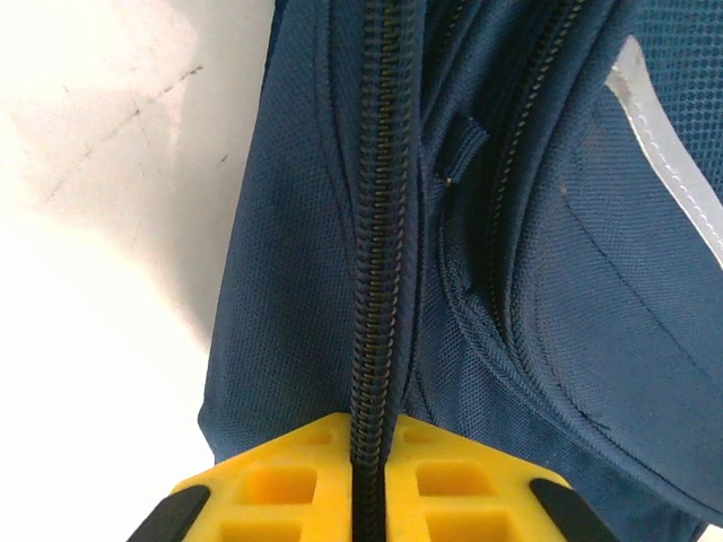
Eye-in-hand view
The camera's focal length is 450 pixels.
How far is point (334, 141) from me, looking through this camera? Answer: ~8.3 cm
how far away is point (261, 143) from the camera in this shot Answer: ~8.8 cm
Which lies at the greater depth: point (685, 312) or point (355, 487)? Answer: Point (685, 312)
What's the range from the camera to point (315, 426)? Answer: ~8.3 cm
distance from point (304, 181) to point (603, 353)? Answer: ~10.2 cm
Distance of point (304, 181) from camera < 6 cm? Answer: No
